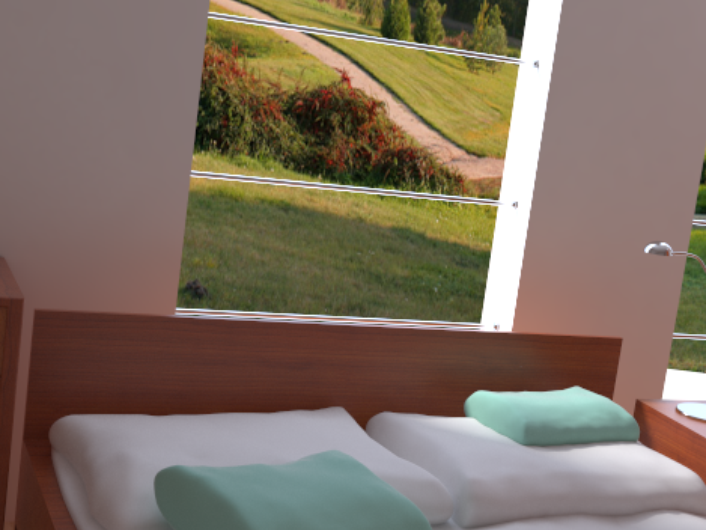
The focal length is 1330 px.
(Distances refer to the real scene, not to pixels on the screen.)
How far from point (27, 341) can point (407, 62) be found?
2.72 m

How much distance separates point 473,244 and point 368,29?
100 centimetres

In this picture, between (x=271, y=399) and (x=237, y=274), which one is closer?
(x=271, y=399)

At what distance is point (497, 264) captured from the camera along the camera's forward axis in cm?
362

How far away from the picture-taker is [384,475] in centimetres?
263

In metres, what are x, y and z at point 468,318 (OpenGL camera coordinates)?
(0.50, -0.23, -5.72)

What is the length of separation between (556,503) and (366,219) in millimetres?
2960

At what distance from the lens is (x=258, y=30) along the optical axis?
5.27 meters

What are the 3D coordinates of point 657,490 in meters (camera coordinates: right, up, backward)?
(0.64, -0.48, -2.77)

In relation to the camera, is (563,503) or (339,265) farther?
(339,265)

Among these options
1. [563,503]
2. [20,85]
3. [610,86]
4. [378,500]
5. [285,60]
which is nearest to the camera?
[378,500]

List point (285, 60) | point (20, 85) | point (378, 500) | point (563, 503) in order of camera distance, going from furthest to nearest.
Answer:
point (285, 60), point (20, 85), point (563, 503), point (378, 500)

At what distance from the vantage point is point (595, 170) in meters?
3.50

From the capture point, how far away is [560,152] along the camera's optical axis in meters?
3.46

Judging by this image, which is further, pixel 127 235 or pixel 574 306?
pixel 574 306

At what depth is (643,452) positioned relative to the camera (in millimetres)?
2920

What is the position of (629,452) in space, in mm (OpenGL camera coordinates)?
(612, -416, -2907)

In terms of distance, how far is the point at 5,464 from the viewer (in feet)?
8.96

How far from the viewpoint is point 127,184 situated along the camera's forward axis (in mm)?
3112

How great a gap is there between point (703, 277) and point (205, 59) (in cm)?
233

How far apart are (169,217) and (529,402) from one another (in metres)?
0.94

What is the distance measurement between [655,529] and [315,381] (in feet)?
2.81

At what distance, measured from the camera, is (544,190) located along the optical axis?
136 inches
